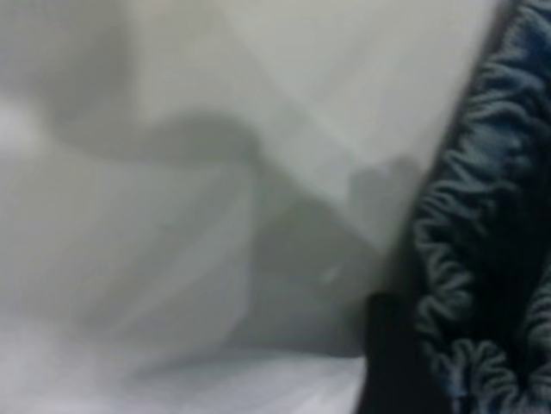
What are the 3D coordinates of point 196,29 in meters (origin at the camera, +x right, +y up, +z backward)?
(-0.015, 0.032, -0.094)

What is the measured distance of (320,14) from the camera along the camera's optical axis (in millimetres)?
104

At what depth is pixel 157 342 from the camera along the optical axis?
0.114 metres

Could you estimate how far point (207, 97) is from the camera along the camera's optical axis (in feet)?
0.326

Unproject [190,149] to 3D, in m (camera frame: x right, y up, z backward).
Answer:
(-0.017, 0.012, -0.102)

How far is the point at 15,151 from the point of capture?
86 millimetres

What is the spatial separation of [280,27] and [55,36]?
40 millimetres

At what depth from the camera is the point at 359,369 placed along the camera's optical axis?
5.95 inches

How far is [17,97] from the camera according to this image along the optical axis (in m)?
0.083

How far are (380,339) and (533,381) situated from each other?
1.71 inches

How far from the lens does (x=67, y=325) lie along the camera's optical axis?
10.2cm

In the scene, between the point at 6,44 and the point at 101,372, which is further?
the point at 101,372

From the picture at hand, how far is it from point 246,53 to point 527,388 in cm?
9.7

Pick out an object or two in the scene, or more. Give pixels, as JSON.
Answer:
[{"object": "ruched waistband", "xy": [483, 259]}]

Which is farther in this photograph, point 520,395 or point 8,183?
point 520,395

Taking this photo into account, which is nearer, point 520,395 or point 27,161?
point 27,161

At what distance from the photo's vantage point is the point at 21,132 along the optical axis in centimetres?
8.5

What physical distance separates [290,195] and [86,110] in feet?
0.150
